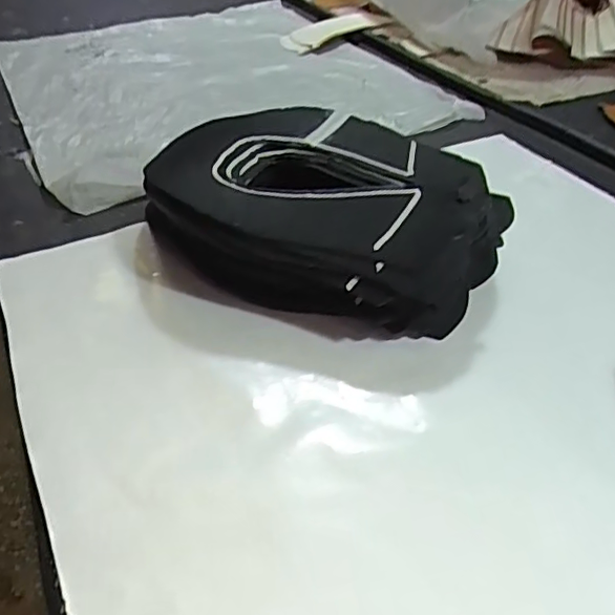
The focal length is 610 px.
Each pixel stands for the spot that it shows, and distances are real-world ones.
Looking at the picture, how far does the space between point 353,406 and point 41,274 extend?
29.8 cm

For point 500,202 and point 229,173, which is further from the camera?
point 500,202

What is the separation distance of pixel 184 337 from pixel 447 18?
2.113ft

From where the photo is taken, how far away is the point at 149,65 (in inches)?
41.23

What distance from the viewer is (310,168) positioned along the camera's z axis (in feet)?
1.611

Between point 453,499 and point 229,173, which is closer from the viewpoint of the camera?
point 453,499

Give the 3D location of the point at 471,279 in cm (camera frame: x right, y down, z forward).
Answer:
(12.2, -2.1, 45.7)

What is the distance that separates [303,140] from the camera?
1.633 feet

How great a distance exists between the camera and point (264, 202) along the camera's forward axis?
442 millimetres

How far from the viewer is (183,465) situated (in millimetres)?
348

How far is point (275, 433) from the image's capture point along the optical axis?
36.0 centimetres

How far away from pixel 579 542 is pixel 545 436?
2.61 inches

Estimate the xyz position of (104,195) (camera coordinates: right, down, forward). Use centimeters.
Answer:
(-19.7, -10.8, 59.5)

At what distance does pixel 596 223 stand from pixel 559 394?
223mm

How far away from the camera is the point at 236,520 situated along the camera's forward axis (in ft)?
1.053

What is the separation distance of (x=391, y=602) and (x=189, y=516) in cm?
11.4

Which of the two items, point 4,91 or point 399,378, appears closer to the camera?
point 399,378

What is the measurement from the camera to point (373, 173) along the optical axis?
45.1 centimetres

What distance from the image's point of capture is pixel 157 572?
0.992 ft

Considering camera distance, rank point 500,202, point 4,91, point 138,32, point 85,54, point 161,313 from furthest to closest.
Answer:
point 138,32 → point 85,54 → point 4,91 → point 500,202 → point 161,313

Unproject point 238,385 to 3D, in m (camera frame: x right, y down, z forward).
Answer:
(-0.044, 0.051, 0.397)

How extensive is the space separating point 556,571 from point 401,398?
0.129 meters

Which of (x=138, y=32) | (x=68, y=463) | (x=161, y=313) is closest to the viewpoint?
(x=68, y=463)
